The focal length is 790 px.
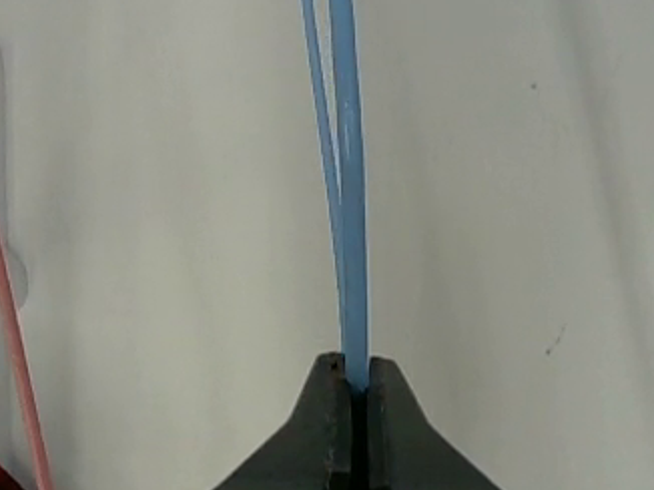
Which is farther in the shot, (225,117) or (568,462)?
(225,117)

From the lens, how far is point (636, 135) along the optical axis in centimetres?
56.8

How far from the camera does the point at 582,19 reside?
59.5cm

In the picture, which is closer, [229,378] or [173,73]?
[229,378]

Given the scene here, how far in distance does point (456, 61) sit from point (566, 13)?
0.09m

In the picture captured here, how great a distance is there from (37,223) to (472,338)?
0.33 metres

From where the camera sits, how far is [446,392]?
53.7cm

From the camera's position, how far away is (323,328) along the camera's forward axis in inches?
21.88

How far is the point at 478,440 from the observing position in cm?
52.7

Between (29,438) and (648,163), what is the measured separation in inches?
18.97

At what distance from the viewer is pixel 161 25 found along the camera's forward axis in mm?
628

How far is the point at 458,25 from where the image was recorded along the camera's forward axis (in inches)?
23.76

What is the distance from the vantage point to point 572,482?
1.686 ft

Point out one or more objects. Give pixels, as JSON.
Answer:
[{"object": "blue hanger", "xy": [338, 81]}]

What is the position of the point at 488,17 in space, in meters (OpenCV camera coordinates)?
(0.124, -0.175, 0.603)

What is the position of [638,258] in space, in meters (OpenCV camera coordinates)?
(0.221, 0.009, 0.546)

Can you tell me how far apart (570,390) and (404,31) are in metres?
0.29
